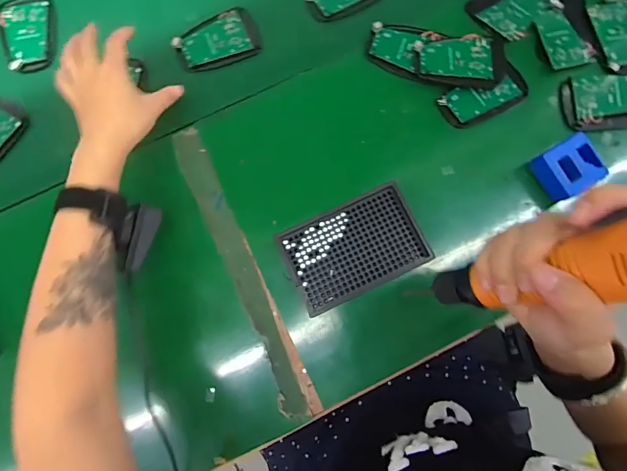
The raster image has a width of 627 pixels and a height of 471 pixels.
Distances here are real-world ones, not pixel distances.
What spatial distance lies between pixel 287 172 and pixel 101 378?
0.256m

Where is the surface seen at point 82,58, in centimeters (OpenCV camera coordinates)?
(-22.2, -17.0, 38.4)

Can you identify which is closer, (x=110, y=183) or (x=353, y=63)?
(x=110, y=183)

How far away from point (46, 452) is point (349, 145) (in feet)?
1.193

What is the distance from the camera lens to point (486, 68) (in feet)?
1.389

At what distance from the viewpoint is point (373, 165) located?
435 mm

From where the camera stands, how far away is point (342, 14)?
46.8cm

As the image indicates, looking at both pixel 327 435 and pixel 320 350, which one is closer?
pixel 320 350

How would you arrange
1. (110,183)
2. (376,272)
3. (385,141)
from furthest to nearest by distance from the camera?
(385,141) > (376,272) > (110,183)

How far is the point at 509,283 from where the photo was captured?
0.224 meters

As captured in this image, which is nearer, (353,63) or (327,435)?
(353,63)

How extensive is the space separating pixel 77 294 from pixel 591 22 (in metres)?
0.588

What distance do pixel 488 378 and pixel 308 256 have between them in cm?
30.9

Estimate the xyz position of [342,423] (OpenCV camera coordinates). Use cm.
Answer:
(3.7, 23.7, 50.0)

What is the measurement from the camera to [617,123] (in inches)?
16.56

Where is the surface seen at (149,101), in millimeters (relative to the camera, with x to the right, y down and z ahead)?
(-162, -133, 395)

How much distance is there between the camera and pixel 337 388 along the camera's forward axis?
392 mm

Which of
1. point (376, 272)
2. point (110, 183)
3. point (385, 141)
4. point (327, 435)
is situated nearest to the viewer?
point (110, 183)

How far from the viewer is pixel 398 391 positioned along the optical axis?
0.501 m

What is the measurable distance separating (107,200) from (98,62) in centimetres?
14.7

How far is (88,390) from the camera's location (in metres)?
0.285

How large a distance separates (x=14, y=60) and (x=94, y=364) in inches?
15.71

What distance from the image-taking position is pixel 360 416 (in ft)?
1.623
